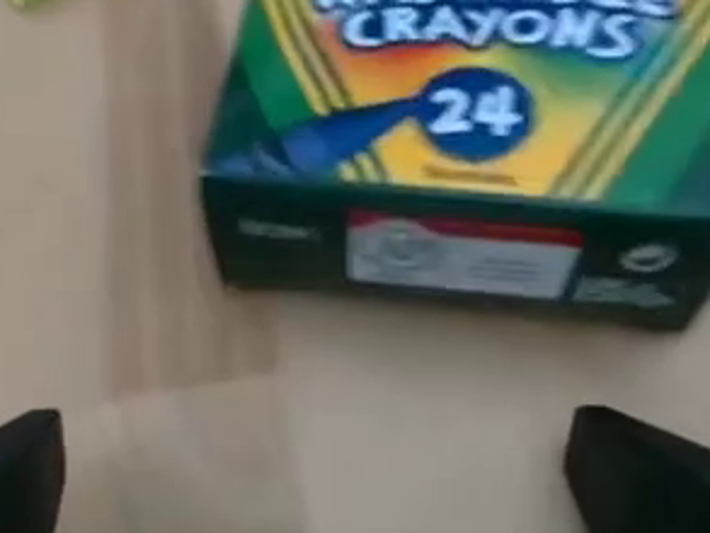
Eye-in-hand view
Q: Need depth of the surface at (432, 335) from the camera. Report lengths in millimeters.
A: I'd estimate 125 mm.
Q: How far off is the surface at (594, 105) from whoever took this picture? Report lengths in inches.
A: The camera is 4.3 in from the surface at (594, 105).
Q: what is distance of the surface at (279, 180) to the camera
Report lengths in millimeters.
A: The surface at (279, 180) sits about 105 mm away.
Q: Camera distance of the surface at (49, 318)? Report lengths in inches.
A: Approximately 4.9 in.
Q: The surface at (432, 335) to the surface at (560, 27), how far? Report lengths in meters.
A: About 0.048 m.
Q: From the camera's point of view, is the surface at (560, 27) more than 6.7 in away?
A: Nope
